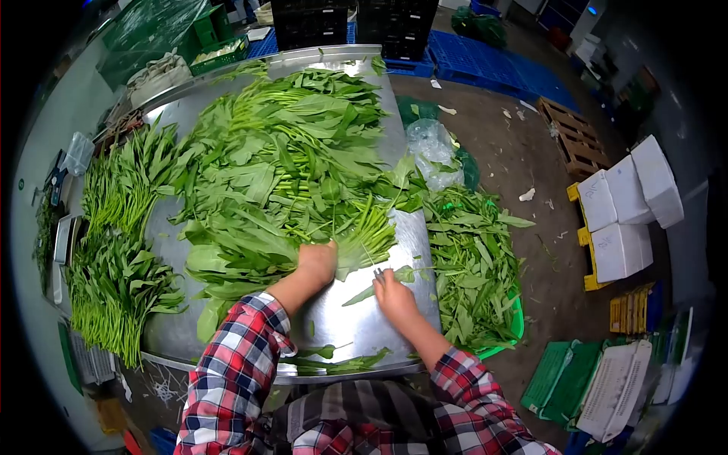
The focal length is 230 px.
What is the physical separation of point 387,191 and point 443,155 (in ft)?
1.811

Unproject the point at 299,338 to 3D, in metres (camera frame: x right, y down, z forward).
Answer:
(-0.151, 0.240, 0.454)

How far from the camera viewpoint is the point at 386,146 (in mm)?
611

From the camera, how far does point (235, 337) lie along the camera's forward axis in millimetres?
226

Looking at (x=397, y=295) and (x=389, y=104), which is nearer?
(x=397, y=295)

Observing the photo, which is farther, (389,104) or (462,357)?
(389,104)

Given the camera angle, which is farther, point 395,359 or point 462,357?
point 395,359

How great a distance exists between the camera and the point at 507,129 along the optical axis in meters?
1.638

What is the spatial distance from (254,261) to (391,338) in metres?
0.330

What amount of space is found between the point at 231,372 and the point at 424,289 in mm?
425

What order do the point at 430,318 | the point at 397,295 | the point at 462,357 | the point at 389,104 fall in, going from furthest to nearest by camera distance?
the point at 389,104 > the point at 430,318 > the point at 397,295 > the point at 462,357

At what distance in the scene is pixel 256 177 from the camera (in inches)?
18.34

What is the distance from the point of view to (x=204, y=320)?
26.4cm

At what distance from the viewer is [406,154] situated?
59.3 centimetres

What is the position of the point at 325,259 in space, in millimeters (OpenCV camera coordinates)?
(-79, 58, 425)

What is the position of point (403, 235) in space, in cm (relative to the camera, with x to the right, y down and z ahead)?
(8.1, 1.7, 54.2)

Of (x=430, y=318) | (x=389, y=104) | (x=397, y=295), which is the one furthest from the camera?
(x=389, y=104)

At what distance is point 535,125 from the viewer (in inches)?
69.38

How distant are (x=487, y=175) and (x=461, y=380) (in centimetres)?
155.9

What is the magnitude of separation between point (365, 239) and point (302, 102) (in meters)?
0.386

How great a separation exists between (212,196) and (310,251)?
0.325 m

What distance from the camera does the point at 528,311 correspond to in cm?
124.8

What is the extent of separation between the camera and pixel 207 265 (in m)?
0.319
